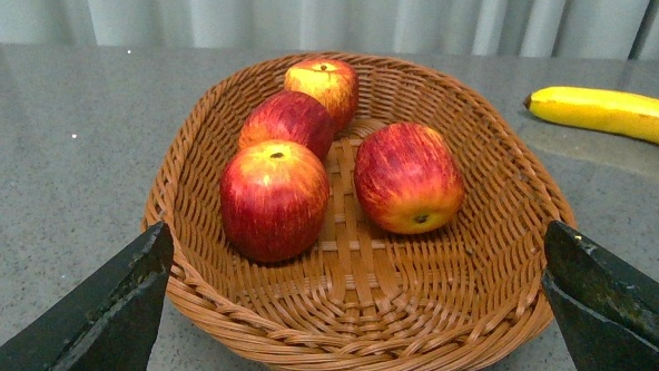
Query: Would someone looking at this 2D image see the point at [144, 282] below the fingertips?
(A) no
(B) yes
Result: B
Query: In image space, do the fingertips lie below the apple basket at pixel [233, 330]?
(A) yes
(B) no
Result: B
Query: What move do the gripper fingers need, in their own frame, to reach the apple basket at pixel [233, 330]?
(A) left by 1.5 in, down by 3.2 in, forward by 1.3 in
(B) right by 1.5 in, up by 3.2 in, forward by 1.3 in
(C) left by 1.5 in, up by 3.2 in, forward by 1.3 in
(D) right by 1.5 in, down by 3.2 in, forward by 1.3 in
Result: A
